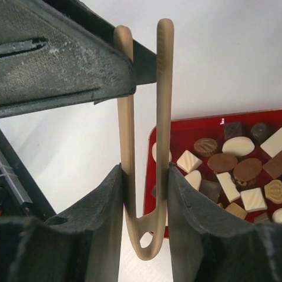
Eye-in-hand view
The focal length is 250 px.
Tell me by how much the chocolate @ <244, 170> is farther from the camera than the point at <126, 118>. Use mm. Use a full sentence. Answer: Depth-wise, the chocolate @ <244, 170> exceeds the point at <126, 118> by 194 mm.
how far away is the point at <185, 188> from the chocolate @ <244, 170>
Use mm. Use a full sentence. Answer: The chocolate @ <244, 170> and the point at <185, 188> sit about 237 mm from each other.
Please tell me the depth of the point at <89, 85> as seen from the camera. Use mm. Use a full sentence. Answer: The z-distance from the camera to the point at <89, 85> is 95 mm.
